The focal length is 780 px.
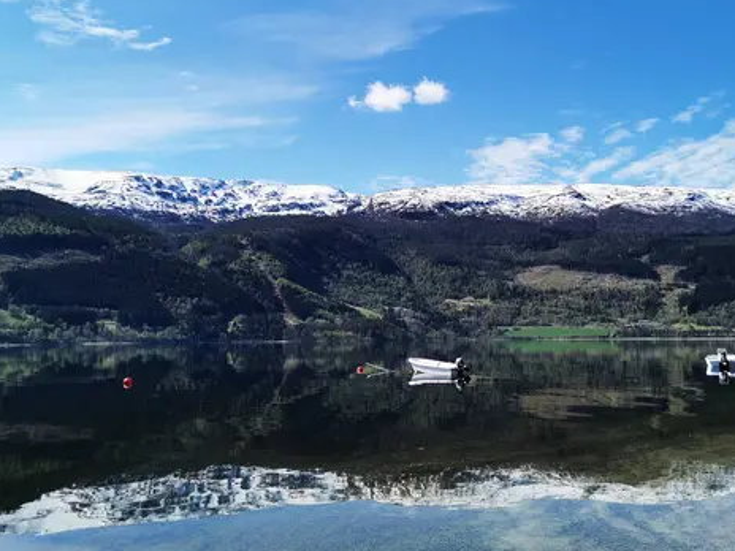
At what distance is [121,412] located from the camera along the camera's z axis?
7623cm

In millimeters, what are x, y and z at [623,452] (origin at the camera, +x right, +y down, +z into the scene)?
(17148, 11837, 52338)

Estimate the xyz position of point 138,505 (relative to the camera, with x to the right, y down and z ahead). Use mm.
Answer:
(-10842, 10919, 37195)

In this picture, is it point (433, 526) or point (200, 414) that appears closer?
point (433, 526)

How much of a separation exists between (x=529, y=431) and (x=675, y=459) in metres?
14.2

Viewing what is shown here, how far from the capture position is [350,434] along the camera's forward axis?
60531 mm

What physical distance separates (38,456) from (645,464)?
38.3 metres

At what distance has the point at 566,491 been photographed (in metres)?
40.3

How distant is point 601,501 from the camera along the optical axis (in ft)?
125

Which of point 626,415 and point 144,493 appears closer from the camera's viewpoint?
point 144,493

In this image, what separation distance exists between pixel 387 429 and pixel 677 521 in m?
31.0

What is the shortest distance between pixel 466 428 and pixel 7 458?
33870mm

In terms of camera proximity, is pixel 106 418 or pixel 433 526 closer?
pixel 433 526

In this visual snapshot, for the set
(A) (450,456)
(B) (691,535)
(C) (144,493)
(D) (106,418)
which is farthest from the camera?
(D) (106,418)

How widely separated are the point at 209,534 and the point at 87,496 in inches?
399

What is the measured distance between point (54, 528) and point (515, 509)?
20534mm

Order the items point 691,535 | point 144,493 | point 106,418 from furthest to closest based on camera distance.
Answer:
1. point 106,418
2. point 144,493
3. point 691,535

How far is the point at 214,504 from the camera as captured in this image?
1490 inches

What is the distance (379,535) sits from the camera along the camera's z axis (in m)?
32.5

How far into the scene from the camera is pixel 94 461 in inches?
1940

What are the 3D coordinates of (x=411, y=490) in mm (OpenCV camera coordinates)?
(2297, 11294, 41218)

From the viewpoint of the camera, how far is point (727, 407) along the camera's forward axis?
3030 inches

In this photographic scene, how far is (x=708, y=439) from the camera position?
57.4 m
